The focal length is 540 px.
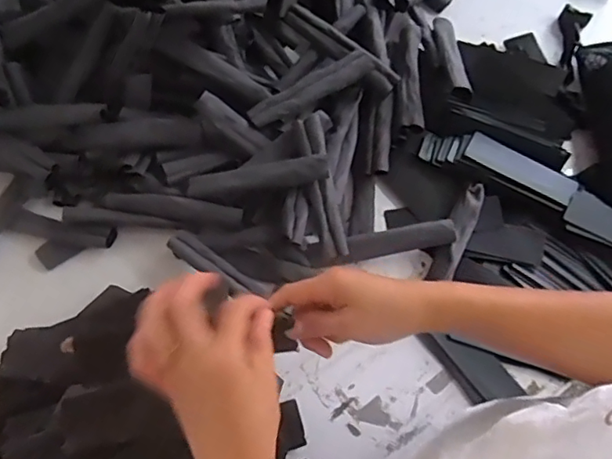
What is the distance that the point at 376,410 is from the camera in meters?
0.671

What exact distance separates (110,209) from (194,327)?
383 millimetres

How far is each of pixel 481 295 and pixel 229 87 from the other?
0.459 meters

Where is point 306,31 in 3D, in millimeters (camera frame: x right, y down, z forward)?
(-1, -290, 780)

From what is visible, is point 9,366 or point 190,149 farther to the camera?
point 190,149

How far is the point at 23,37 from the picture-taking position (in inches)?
26.72

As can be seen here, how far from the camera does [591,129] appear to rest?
82.1cm

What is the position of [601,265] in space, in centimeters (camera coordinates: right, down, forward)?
(37.6, 4.6, 73.1)

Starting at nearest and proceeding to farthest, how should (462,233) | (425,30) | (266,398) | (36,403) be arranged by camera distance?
(266,398) → (36,403) → (462,233) → (425,30)

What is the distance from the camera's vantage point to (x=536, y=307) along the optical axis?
44.4cm

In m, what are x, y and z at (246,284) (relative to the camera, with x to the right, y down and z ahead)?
(-0.076, 0.070, 0.676)

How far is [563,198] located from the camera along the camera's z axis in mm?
751

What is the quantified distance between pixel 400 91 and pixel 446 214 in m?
0.185

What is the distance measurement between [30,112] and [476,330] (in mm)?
595

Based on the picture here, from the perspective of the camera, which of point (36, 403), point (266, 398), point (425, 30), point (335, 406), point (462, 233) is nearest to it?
point (266, 398)

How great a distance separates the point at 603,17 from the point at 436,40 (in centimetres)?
37.0

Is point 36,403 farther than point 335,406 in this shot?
No

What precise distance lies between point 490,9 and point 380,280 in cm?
69.2

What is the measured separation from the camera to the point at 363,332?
1.505 feet

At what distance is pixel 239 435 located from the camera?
0.373 meters

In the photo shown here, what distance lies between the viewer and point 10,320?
0.663 m

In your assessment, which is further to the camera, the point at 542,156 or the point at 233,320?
the point at 542,156

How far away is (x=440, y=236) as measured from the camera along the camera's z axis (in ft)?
2.332
